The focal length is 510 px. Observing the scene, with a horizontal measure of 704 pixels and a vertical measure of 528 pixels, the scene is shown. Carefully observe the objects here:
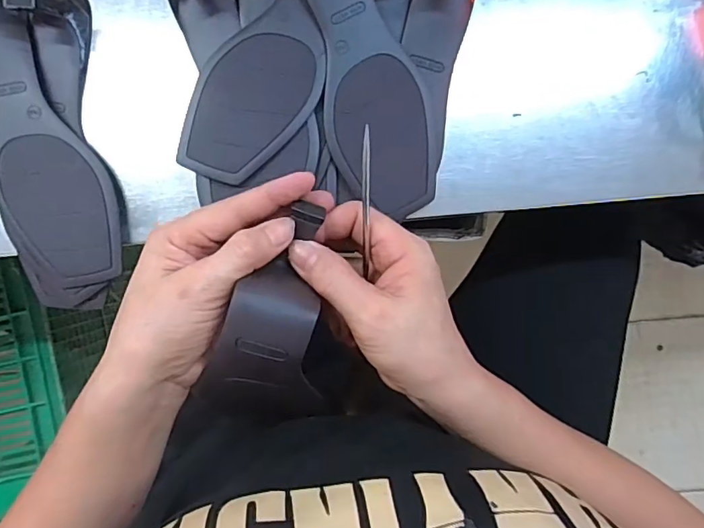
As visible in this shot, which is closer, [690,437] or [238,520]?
[238,520]

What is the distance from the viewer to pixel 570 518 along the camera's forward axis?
23.1cm

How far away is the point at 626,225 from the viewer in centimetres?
56.4

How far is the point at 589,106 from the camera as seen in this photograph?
0.391 m

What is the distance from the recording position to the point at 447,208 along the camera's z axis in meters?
0.384

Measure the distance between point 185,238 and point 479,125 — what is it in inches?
9.27

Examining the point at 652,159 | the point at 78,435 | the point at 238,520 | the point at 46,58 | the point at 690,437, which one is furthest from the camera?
the point at 690,437

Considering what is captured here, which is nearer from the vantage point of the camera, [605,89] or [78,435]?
[78,435]

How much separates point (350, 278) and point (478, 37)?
23.0cm

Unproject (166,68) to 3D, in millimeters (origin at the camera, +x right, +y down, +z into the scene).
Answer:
(-162, -171, 429)

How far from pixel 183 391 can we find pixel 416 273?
0.146 meters

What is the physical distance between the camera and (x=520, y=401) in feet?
0.998

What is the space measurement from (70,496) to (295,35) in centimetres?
32.0

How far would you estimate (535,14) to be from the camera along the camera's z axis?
387 mm

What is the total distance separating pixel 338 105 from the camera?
364 millimetres

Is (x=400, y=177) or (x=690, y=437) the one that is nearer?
(x=400, y=177)

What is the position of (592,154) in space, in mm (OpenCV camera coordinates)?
(181, -85, 393)

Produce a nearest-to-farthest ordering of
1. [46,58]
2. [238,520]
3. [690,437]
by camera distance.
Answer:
1. [238,520]
2. [46,58]
3. [690,437]

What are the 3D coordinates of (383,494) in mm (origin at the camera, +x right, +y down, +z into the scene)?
(13, 104, 239)

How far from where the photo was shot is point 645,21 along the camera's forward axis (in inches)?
15.30

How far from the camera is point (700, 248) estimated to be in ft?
2.489

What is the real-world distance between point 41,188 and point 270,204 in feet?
0.656

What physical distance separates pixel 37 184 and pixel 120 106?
0.094 meters
